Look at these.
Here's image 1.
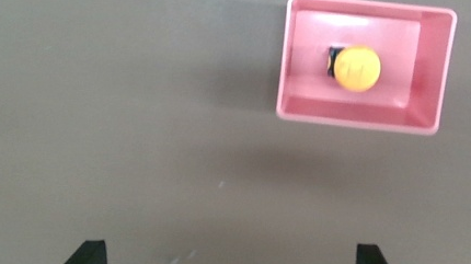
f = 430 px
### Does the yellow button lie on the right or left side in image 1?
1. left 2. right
2. right

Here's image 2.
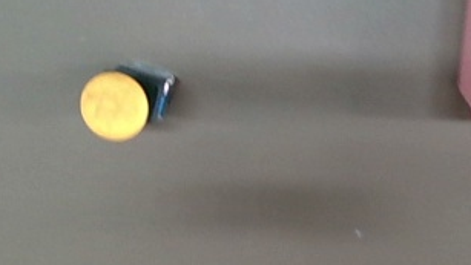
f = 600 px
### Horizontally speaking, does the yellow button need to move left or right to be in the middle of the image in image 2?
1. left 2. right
2. right

